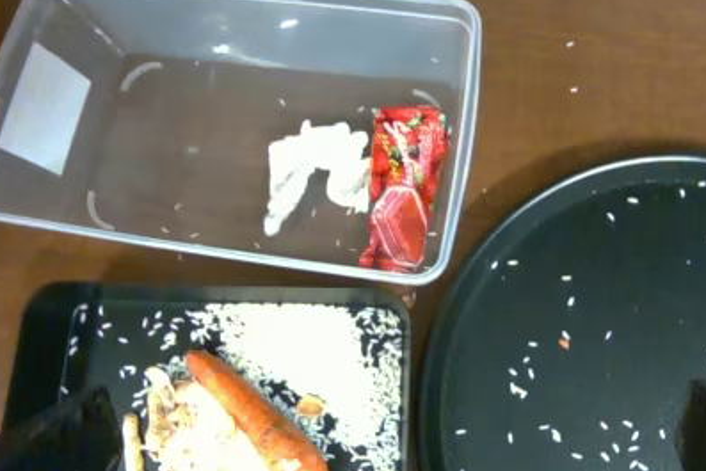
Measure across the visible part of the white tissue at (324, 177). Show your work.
Physical span ≈ 7.7 cm
Endpoints: (269, 177), (367, 177)
Span in pixels = 367 − 269 = 98 px
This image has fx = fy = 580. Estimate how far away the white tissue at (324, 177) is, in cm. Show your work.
Distance from the camera = focal length × physical span ÷ span in pixels = 580 × 7.7 ÷ 98 = 45.6 cm
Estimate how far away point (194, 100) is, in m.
0.47
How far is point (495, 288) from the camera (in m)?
0.41
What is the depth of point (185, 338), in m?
0.42
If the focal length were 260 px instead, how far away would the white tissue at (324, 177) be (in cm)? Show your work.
Distance from the camera = focal length × physical span ÷ span in pixels = 260 × 7.7 ÷ 98 = 20.4 cm
